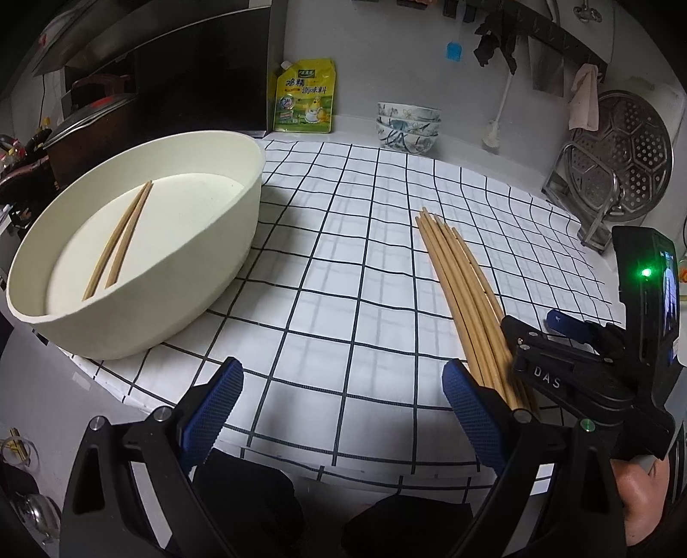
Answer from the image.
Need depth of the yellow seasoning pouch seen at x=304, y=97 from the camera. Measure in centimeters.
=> Around 44.2 centimeters.
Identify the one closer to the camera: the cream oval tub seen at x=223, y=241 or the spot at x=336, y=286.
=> The cream oval tub seen at x=223, y=241.
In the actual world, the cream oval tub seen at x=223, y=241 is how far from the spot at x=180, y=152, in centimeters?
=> Around 22.9 centimeters.
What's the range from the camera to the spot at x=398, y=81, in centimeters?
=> Around 40.9 centimeters.
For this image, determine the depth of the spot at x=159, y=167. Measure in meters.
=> Around 0.261 meters.
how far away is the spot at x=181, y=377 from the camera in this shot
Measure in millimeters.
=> Around 140 millimeters.
